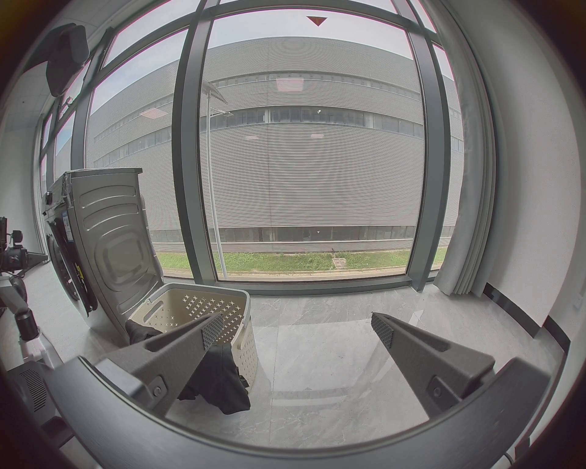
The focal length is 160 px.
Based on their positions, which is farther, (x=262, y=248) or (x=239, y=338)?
(x=262, y=248)

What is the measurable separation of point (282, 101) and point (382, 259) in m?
1.15

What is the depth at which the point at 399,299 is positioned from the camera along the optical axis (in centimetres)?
87.1

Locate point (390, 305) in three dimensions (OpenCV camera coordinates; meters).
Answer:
(0.592, 0.437, 0.825)

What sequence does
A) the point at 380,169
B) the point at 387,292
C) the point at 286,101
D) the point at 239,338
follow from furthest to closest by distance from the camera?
the point at 387,292 > the point at 380,169 > the point at 286,101 > the point at 239,338

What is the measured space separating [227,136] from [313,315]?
1.09 m

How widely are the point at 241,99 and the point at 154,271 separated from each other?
1.02 meters

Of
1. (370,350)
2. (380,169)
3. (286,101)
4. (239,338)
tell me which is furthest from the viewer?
(380,169)

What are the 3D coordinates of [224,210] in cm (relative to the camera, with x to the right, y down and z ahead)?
(-40.4, -13.9, 88.0)

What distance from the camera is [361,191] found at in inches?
33.84

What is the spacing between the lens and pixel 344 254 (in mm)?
985

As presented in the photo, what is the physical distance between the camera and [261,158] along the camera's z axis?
79.0 centimetres

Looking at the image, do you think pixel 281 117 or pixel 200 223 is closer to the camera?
pixel 281 117

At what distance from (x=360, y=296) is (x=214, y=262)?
3.250 ft

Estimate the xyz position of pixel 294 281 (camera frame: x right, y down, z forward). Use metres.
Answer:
(0.010, 0.321, 1.040)

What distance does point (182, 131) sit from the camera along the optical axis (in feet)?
1.98

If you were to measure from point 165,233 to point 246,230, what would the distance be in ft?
1.96

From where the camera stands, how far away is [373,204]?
0.89m

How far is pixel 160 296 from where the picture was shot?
1.498 ft

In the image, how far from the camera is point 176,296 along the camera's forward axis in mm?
512

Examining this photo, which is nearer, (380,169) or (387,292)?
(380,169)

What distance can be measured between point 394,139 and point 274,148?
2.313ft

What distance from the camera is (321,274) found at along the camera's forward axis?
3.382 feet
